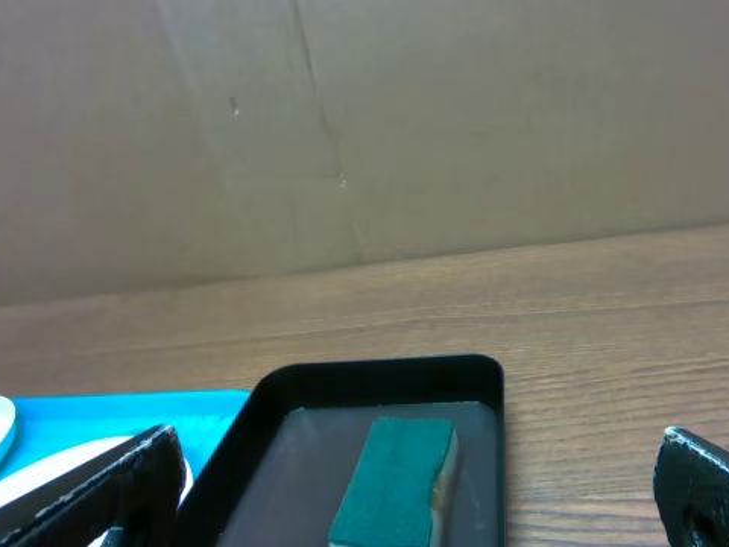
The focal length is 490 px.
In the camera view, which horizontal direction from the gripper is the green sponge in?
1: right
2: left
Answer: 2: left
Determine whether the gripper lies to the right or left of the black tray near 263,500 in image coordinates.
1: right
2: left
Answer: 1: right
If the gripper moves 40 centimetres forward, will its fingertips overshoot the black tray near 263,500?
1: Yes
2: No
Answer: 1: Yes
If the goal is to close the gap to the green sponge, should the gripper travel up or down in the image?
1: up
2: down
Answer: 2: down
